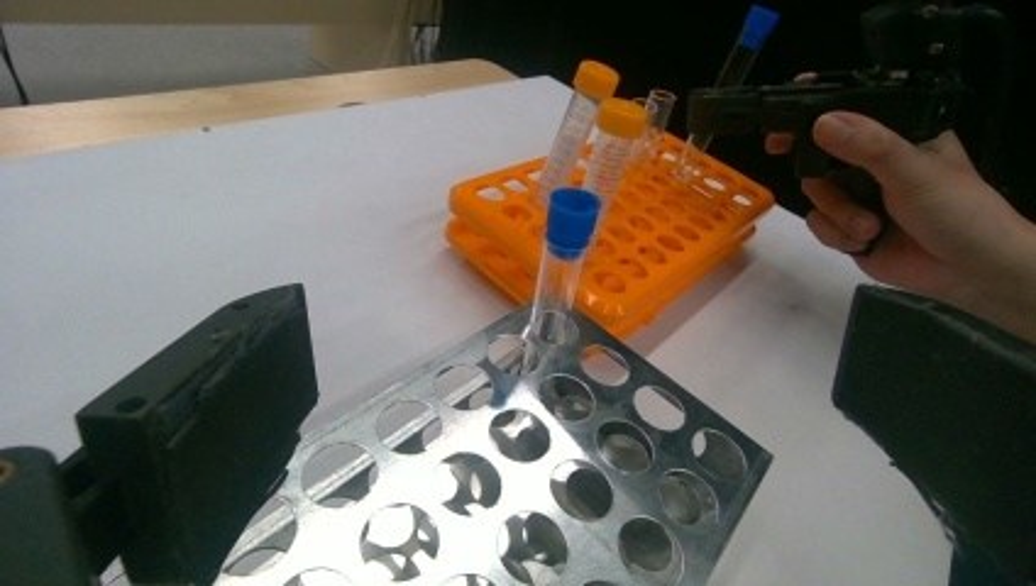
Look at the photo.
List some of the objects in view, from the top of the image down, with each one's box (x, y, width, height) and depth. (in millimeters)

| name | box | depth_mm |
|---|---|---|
| clear glass test tube | [533, 61, 85, 147] | 258 |
| blue-capped test tube | [525, 188, 76, 156] | 159 |

